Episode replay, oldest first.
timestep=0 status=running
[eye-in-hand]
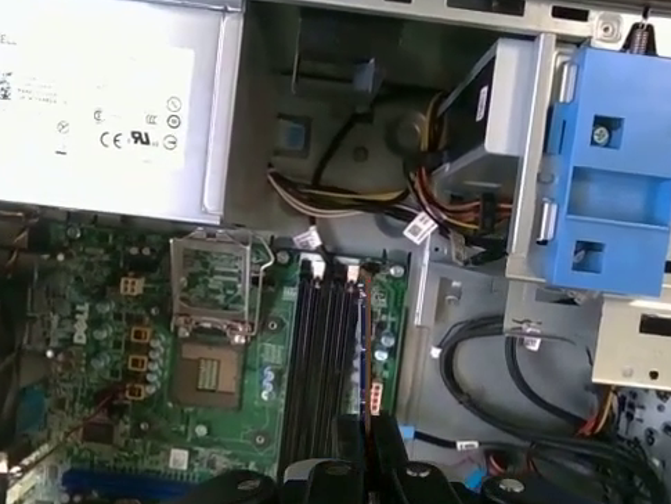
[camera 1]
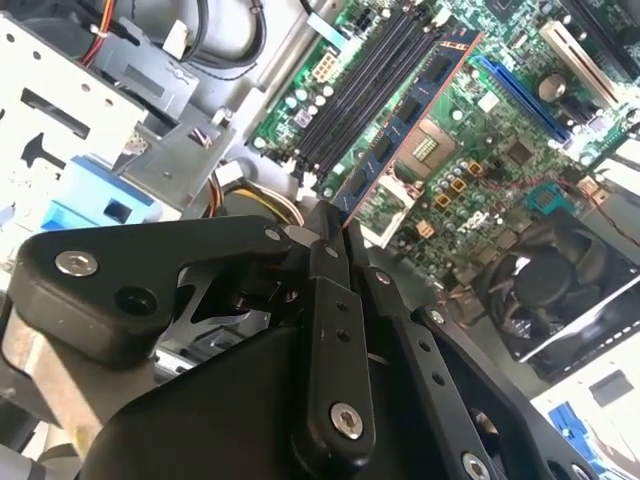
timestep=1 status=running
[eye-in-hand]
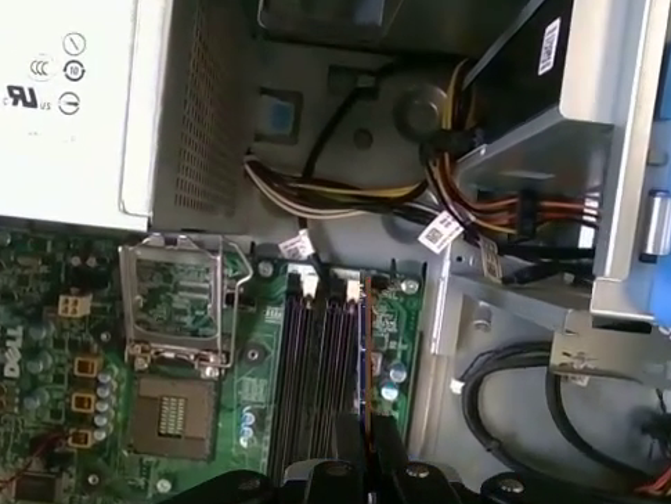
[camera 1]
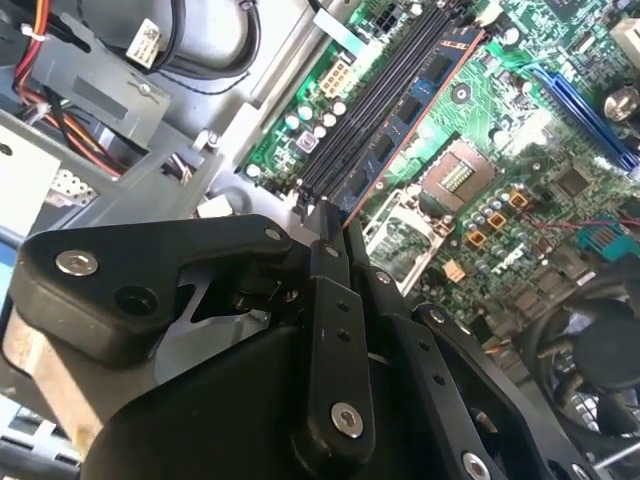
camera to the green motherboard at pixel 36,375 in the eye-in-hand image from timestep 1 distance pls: About 27.0 cm.
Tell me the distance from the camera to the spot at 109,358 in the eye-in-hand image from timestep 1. About 27.0 cm.
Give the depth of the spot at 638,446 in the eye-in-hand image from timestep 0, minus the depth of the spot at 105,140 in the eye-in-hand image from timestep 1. 19.7 cm.
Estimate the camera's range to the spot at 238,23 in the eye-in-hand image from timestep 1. About 21.1 cm.
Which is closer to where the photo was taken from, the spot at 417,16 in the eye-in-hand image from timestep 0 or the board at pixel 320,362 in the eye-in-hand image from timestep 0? The spot at 417,16 in the eye-in-hand image from timestep 0.
